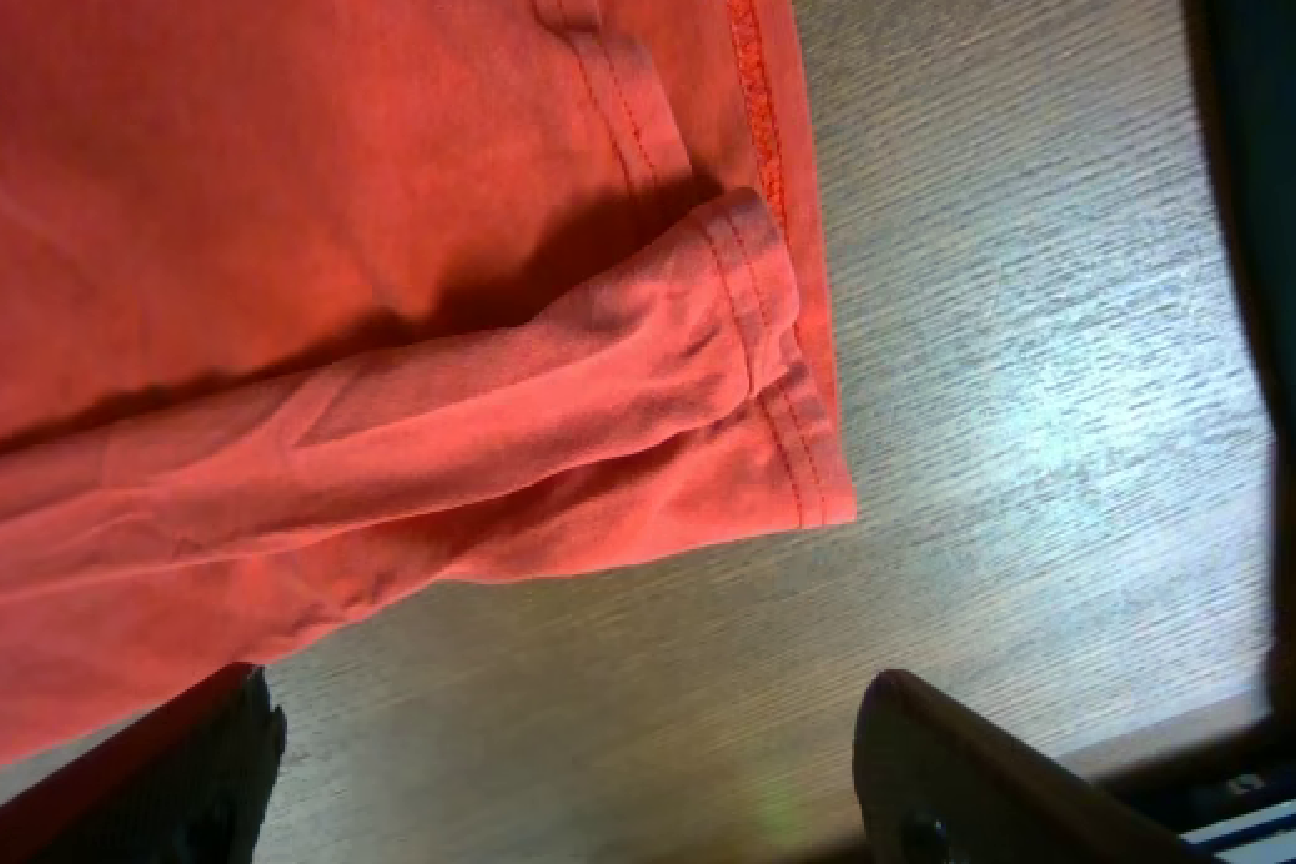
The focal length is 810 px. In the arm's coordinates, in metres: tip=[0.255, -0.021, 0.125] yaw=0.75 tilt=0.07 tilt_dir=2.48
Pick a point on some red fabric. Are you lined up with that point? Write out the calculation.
Red fabric: pixel (303, 298)
Going straight down, the gripper lands at: (573, 383)
Error right in the picture ≈ -0.071 m
Error up in the picture ≈ 0.020 m
Picture right, in the arm's axes = (cos(yaw), sin(yaw)) = (cos(0.75), sin(0.75)) = (0.732, 0.682)
Picture up, in the arm's axes = (-sin(yaw), cos(yaw)) = (-0.682, 0.732)
Move = error right × picture right + error up × picture up = -0.071 × (0.732, 0.682) + 0.020 × (-0.682, 0.732) = (-0.066, -0.034) m
New position = tip + move = (0.255, -0.021) + (-0.066, -0.034) = (0.189, -0.055) m
Distance to move = √((-0.066)² + (-0.034)²) = 0.074 m
Lined up (within 0.02 m)? 0.074 ≥ 0.02, so no
